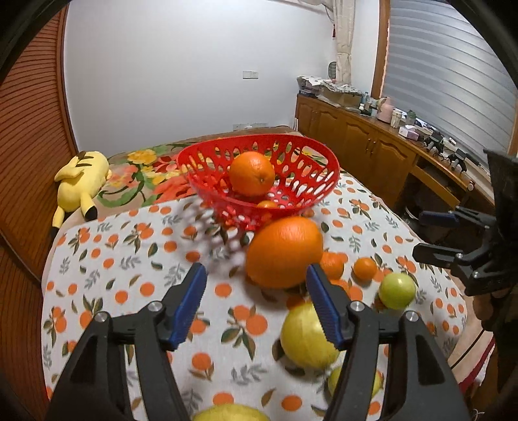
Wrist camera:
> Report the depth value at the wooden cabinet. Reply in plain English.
Its depth is about 1.316 m.
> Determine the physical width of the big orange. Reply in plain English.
Looks like 0.082 m.
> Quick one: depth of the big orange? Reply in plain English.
Approximately 0.191 m.
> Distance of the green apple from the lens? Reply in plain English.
The green apple sits about 0.186 m away.
